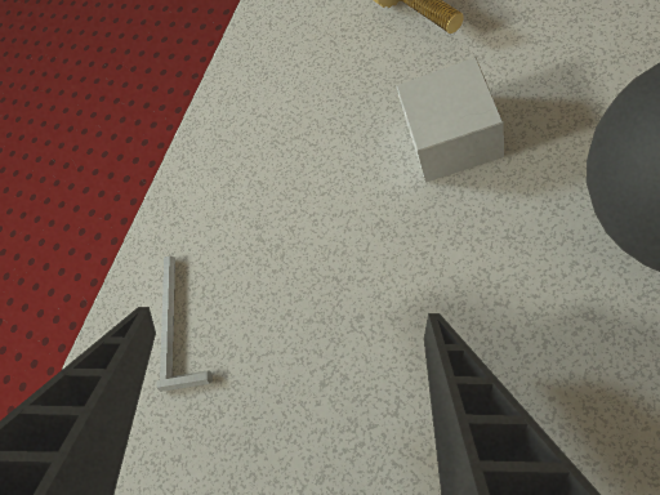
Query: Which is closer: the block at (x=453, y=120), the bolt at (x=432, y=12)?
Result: The block
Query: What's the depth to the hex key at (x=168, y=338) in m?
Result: Around 0.184 metres
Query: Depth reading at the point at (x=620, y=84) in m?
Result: Around 0.174 metres
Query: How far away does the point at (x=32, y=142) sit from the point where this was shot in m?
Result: Around 1.412 metres
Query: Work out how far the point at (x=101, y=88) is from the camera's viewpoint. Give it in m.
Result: Around 1.413 metres
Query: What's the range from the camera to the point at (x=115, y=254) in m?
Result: Around 1.190 metres
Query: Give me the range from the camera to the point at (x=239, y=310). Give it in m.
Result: Around 0.184 metres
